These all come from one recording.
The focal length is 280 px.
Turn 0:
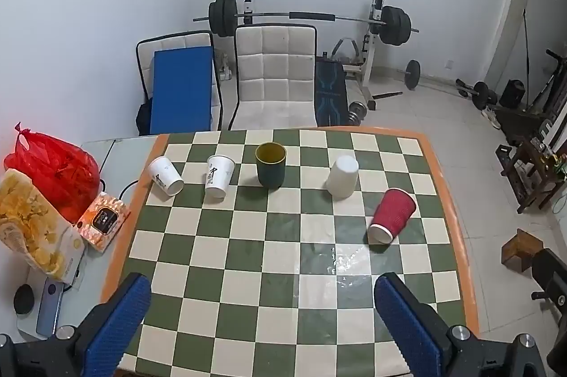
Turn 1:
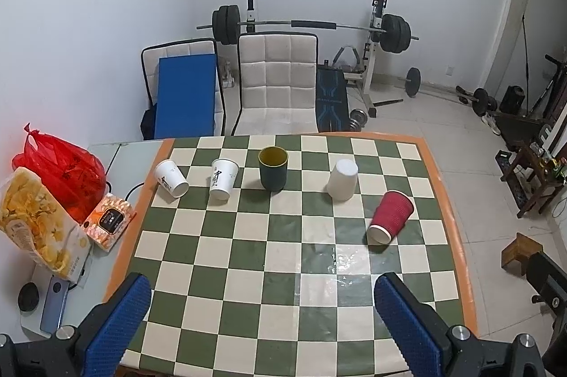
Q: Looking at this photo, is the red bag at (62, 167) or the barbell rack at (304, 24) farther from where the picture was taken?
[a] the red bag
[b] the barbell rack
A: [b]
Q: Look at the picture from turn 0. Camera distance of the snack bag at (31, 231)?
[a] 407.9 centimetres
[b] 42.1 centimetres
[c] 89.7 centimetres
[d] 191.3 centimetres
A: [b]
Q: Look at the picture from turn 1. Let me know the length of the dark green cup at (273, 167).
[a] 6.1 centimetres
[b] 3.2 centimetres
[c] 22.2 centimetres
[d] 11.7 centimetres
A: [d]
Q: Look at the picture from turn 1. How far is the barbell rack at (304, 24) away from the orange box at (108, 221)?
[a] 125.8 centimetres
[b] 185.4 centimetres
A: [b]
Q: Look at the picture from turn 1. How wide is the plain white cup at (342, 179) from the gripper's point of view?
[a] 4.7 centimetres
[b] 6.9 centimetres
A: [b]
